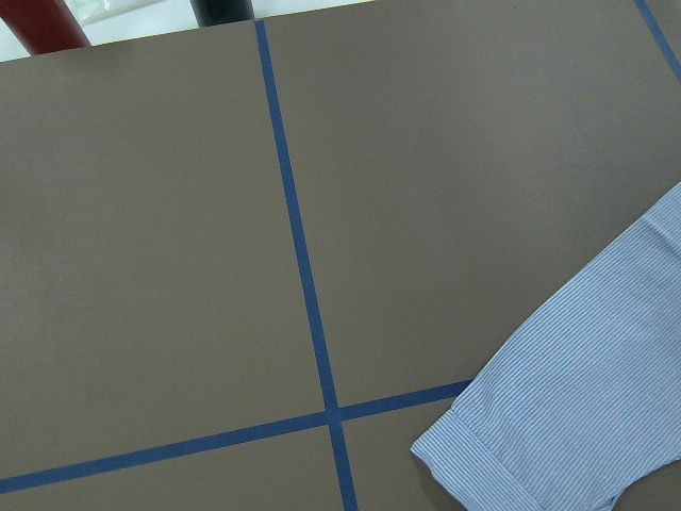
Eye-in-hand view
Input: Report the depth value at the point at column 613, row 179. Give it in centimetres. Answer in a sentence.
Output: The camera is separated from the point at column 613, row 179 by 44.3 cm.
Input: How far is the point at column 69, row 208 from the point at column 53, row 18 (centimetres)? Answer in a sentence.
Output: Measured point to point, the point at column 69, row 208 and the point at column 53, row 18 are 23.1 cm apart.
Input: Where along the depth axis is the point at column 38, row 95, counting from the camera (centimetres)? Answer in a sentence.
Output: The distance between the camera and the point at column 38, row 95 comes out to 47.4 cm.
Input: Report the depth value at the point at column 304, row 438. Give it in centimetres. Answer in a sentence.
Output: The camera sees the point at column 304, row 438 at a depth of 36.7 cm.
Input: checking depth order, the point at column 287, row 393 or the point at column 53, row 18 nearer the camera? Answer in a sentence.
Output: From the camera's viewpoint, the closer of the point at column 287, row 393 and the point at column 53, row 18 is the point at column 287, row 393.
Input: Depth of the point at column 33, row 72 from the viewer (centimetres)? Answer in a sentence.
Output: The depth of the point at column 33, row 72 is 48.3 cm.
Input: The point at column 304, row 438 from the point at column 613, row 179, distance (centimetres)? Answer in a sentence.
Output: The estimated distance from the point at column 613, row 179 to the point at column 304, row 438 is 34.7 cm.
Input: What's the depth to the point at column 69, row 208 (centimetres)? Answer in a sentence.
Output: The distance between the camera and the point at column 69, row 208 comes out to 43.2 cm.
